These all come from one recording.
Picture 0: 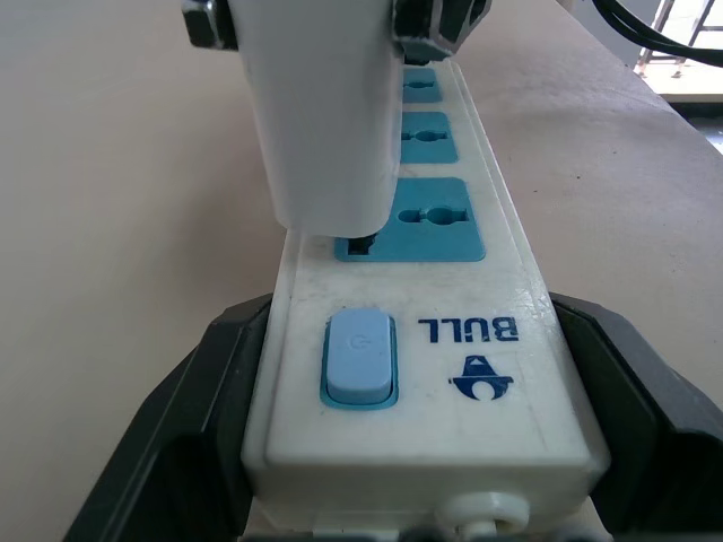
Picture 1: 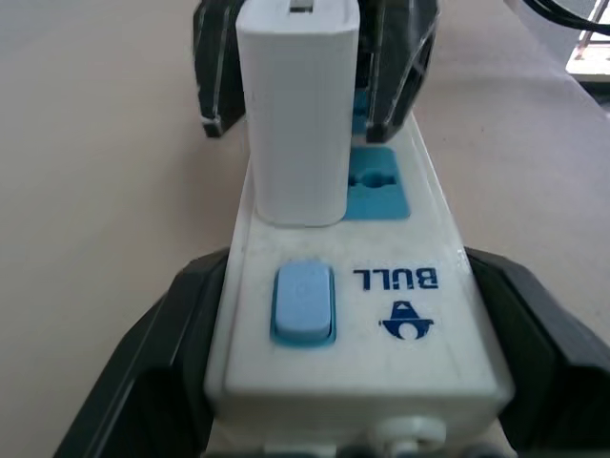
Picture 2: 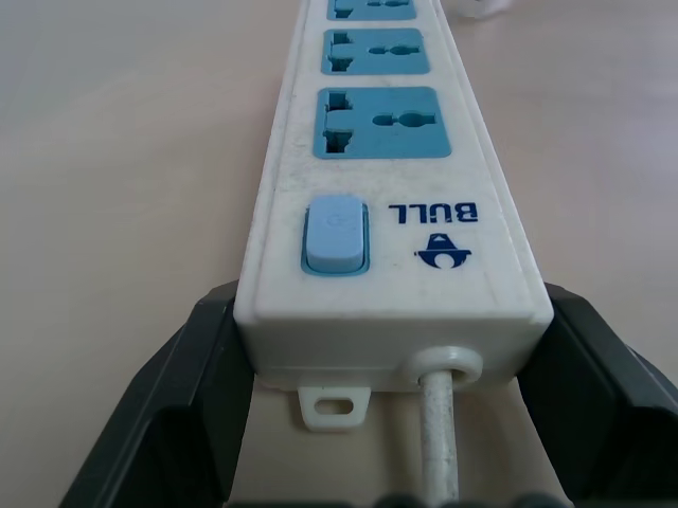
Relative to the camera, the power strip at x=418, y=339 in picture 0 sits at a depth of 0.082 m.
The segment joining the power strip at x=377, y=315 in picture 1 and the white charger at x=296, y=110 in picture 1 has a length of 0.044 m.
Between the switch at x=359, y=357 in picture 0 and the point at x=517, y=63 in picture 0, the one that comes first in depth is the switch at x=359, y=357 in picture 0.
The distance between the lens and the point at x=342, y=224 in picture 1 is 0.095 m.
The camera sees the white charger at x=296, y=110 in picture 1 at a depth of 0.075 m.
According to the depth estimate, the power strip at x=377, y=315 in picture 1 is 0.076 m from the camera.
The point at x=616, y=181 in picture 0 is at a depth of 0.171 m.
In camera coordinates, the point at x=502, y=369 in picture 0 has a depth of 0.076 m.
